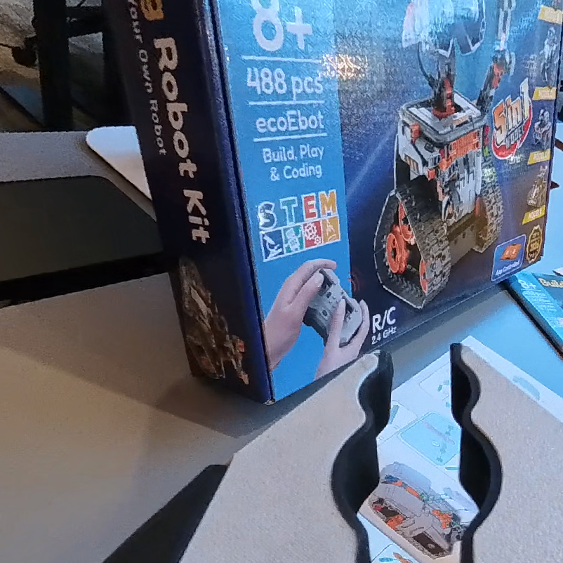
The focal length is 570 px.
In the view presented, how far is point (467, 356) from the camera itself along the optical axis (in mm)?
119

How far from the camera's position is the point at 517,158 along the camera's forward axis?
398 mm

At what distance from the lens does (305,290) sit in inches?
10.80

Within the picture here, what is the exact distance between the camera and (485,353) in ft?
1.226

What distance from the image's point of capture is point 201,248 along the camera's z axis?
26.5 centimetres

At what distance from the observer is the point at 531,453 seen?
0.085 meters

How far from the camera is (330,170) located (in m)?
0.275

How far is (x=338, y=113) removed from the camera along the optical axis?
274 mm

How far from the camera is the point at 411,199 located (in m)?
0.320
